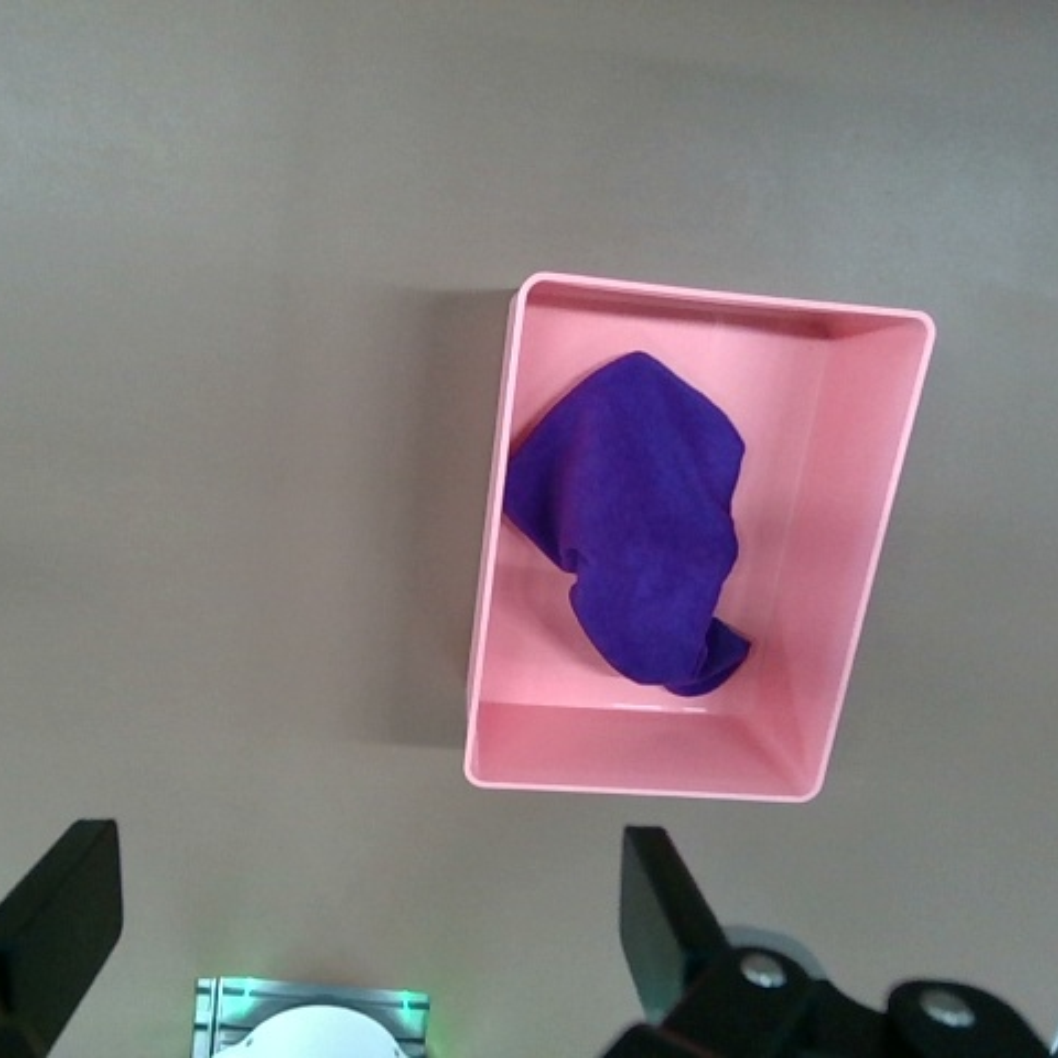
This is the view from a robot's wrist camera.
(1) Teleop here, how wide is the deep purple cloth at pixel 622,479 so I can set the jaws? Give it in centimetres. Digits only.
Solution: 13.8
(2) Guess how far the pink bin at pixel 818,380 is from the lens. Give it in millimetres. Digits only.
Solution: 586
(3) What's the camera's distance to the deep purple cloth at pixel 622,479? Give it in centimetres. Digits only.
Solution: 56.9
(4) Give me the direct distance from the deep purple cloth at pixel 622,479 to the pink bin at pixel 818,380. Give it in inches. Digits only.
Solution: 6.2
